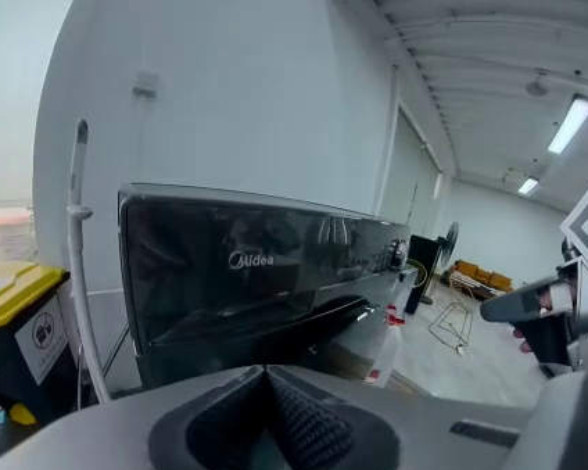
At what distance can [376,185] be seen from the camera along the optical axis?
196.2cm

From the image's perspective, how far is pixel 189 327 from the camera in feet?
0.508

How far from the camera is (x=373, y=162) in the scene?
182.8 cm

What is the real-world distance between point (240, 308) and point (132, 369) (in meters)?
0.838

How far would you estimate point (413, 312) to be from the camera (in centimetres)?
265.4

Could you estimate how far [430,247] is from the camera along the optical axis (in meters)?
2.567

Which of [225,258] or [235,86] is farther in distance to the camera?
[235,86]

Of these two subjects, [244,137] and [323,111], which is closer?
[244,137]

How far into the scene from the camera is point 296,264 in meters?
0.219

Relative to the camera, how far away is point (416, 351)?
1.804 m

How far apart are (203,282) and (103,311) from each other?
676 millimetres

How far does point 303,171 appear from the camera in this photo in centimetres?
124.3

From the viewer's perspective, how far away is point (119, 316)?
53.0 cm

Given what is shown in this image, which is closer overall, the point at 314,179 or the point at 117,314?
the point at 117,314

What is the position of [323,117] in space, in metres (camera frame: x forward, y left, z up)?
(1.255, -0.197, 0.735)

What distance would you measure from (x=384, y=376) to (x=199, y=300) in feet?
3.733

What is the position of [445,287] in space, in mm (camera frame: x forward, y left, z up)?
(4419, -3646, -1126)

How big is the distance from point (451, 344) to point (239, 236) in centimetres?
296.1

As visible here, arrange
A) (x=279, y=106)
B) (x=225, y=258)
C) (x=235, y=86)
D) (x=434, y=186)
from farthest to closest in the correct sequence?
(x=434, y=186)
(x=279, y=106)
(x=235, y=86)
(x=225, y=258)

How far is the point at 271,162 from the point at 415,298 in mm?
2631

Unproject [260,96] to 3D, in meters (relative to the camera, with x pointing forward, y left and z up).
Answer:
(0.924, 0.143, 0.671)

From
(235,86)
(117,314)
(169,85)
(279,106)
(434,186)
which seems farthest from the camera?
(434,186)

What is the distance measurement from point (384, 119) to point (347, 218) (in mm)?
2039
